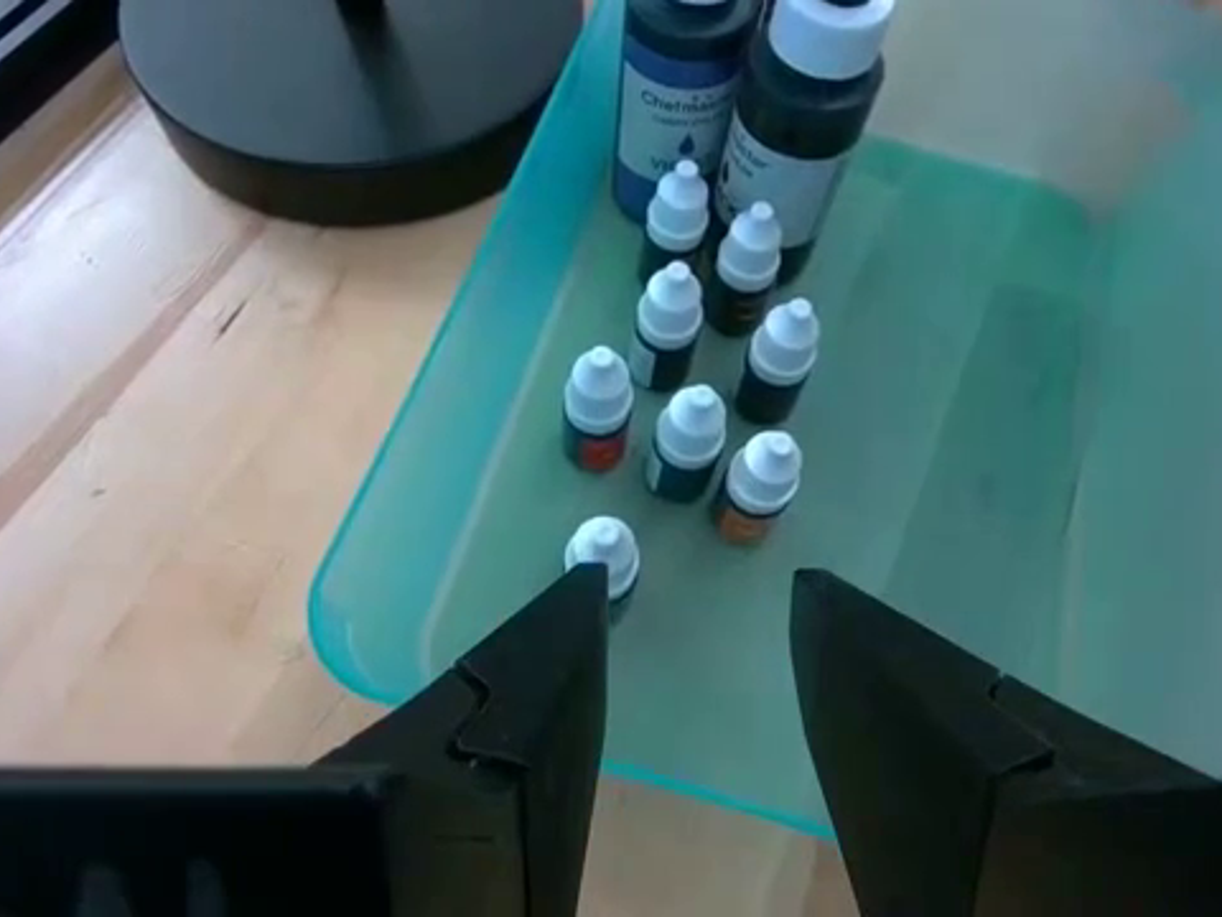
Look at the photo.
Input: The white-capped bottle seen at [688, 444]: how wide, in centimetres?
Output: 1.8 cm
